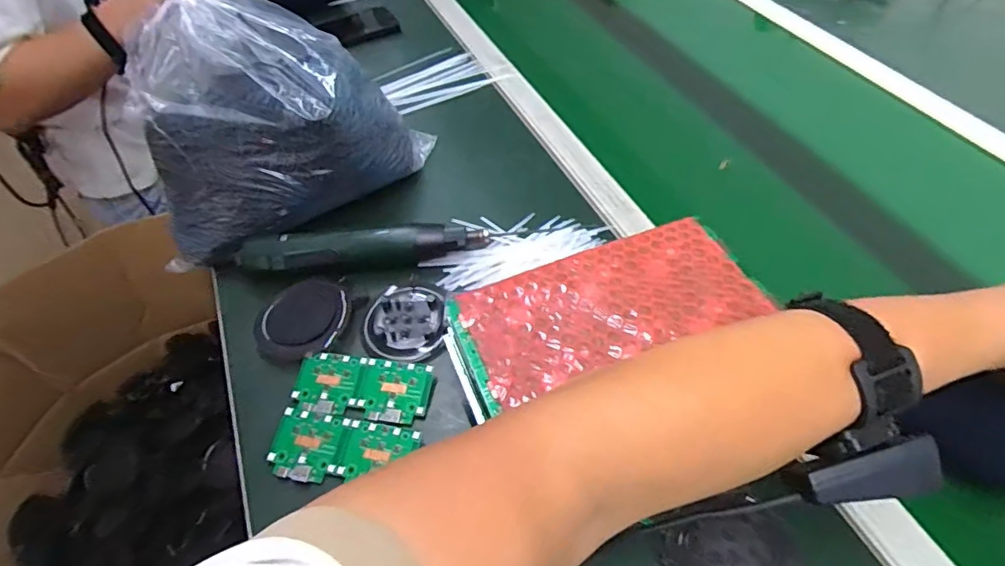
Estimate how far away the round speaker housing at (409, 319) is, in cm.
52.1
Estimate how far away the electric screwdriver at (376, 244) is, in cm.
55.1
